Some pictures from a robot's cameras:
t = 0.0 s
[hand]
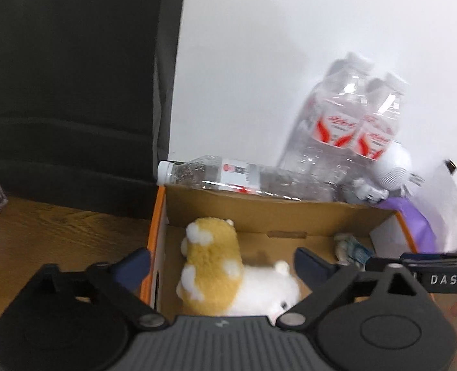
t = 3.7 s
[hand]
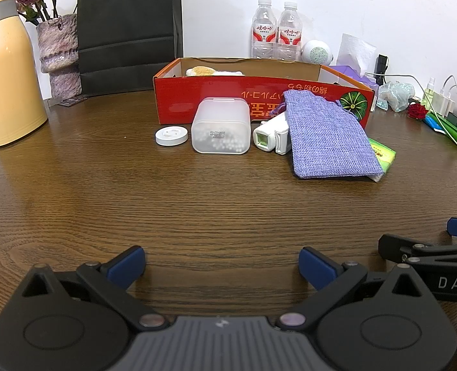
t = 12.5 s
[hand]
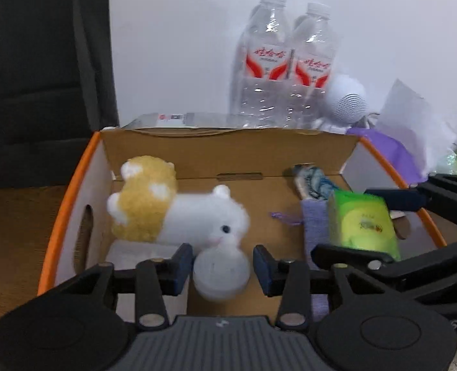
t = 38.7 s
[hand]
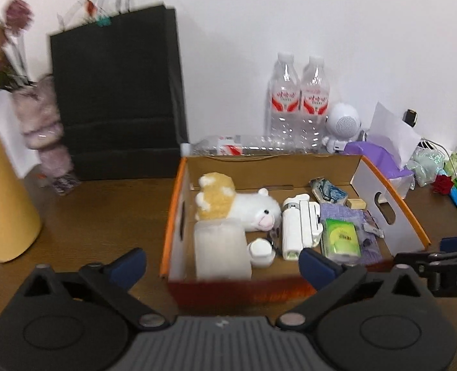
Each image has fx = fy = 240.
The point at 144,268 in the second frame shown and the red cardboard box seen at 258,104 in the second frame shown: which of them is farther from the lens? The red cardboard box seen at 258,104 in the second frame shown is the more distant one.
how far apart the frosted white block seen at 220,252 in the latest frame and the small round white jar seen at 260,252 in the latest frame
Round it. roughly 0.05 m
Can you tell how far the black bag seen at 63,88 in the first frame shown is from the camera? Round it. Somewhere near 0.16 m.
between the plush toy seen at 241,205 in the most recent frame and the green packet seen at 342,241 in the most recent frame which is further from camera The plush toy is farther.
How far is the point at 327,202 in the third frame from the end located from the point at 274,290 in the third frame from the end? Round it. I get 0.10 m.
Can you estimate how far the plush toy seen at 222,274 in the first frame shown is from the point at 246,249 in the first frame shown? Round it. approx 0.09 m
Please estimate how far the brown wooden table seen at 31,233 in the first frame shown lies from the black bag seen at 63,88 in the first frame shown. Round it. Roughly 0.19 m.
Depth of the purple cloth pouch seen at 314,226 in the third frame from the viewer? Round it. The camera is 0.22 m from the purple cloth pouch seen at 314,226 in the third frame.
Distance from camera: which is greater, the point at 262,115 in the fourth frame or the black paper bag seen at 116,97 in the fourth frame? I think the point at 262,115 in the fourth frame.
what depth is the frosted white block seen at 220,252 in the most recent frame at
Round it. That's 0.27 m.
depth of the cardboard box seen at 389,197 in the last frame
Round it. It's 0.31 m away.
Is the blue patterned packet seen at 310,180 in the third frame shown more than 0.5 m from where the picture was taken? Nope.
